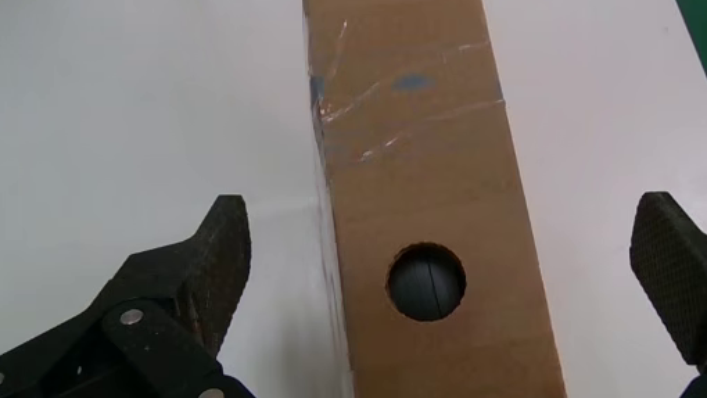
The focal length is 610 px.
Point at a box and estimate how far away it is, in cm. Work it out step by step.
Position in the image: (424, 218)
Edge pixels: (335, 232), (525, 210)
Size in pixels = sqrt((525 - 335)**2 + (232 - 210)**2) = 191 px
True size ~ 4.8 cm
Distance = focal length * true size / size in pixels = 610 * 4.8 / 191 = 15.3 cm
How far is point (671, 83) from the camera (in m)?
0.421
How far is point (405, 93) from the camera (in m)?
0.159
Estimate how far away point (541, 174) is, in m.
0.396
